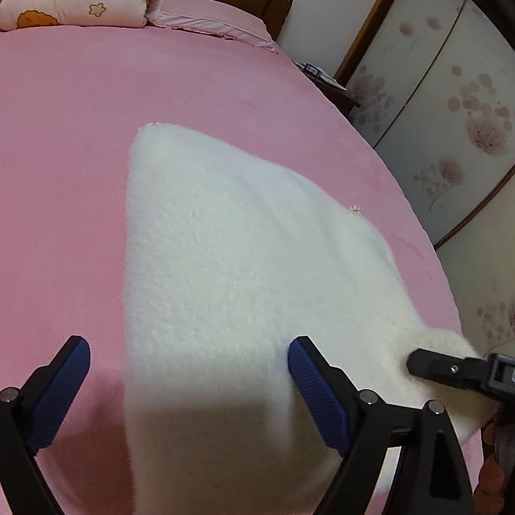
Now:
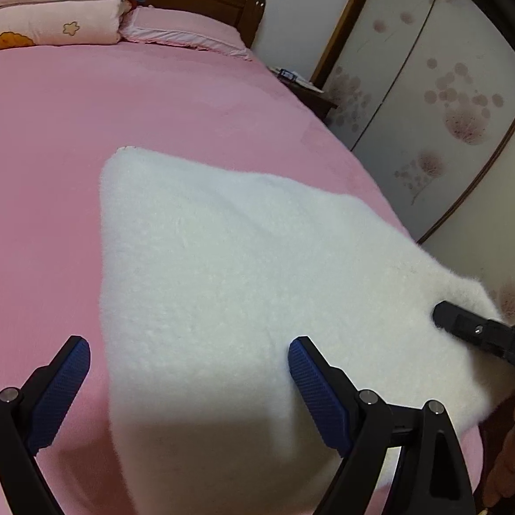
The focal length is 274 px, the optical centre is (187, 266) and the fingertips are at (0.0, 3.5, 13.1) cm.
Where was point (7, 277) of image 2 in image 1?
[25, 258]
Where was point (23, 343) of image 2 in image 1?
[38, 331]
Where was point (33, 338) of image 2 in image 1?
[45, 328]
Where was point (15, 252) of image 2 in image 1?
[37, 231]
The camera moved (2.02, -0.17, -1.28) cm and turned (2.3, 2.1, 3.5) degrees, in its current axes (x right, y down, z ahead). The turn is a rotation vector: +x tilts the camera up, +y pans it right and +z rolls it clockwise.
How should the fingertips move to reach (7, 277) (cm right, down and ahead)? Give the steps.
Match in image 1: (25, 258)
Lens distortion: too large to triangulate
Depth by eye ≈ 20.3 cm
Right of the camera ≈ -15.9 cm
Down from the camera ≈ 0.9 cm
From the fingertips = (right, down, depth) − fingertips = (-15.9, 0.9, 20.3) − (0.0, 3.5, 13.1) = (-15.9, -2.6, 7.2) cm
Between the fingers? no
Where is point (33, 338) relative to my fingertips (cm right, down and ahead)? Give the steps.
Match in image 1: (45, 328)
Lens distortion: too large to triangulate
Depth by eye ≈ 18.2 cm
Right of the camera ≈ -11.9 cm
Down from the camera ≈ 5.5 cm
From the fingertips = (right, down, depth) − fingertips = (-11.9, 5.5, 18.2) − (0.0, 3.5, 13.1) = (-11.9, 2.0, 5.1) cm
Between the fingers? no
